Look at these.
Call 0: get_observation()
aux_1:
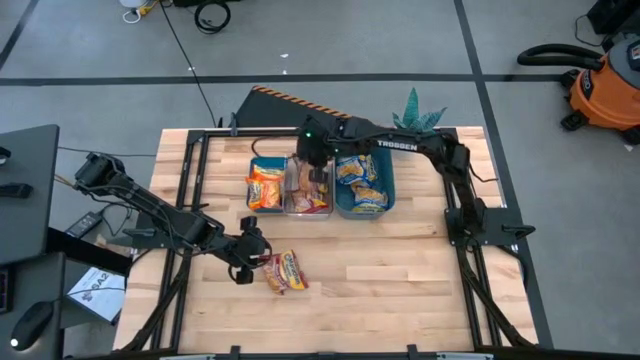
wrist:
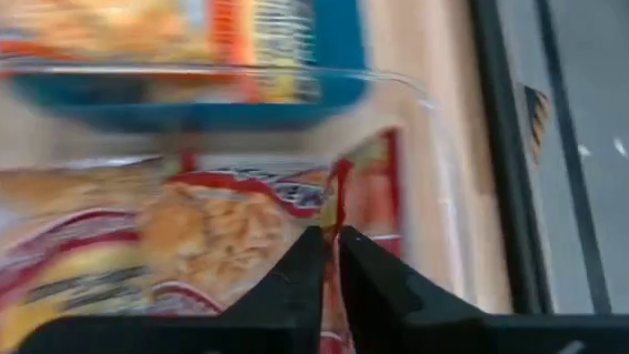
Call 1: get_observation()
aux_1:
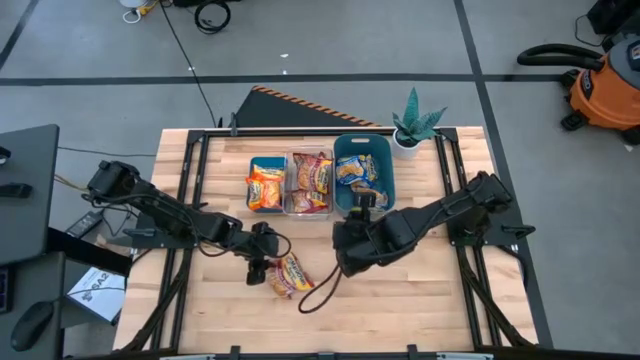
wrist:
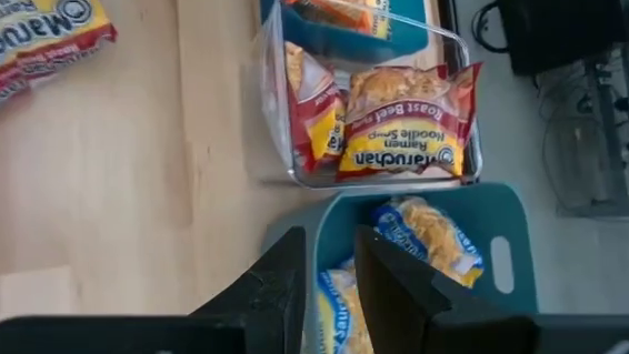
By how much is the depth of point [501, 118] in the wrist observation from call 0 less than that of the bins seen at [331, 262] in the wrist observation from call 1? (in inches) 3.3 in
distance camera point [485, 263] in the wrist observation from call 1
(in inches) 16.5 in
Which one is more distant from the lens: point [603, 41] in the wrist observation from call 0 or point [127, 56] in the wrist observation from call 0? Point [603, 41] in the wrist observation from call 0
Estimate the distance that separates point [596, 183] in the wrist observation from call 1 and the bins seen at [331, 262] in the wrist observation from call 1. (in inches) 108.8 in
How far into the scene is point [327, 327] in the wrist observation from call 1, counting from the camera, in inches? 11.8 in
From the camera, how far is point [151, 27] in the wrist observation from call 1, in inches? 12.2 in
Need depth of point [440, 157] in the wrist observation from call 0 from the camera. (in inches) 11.3 in
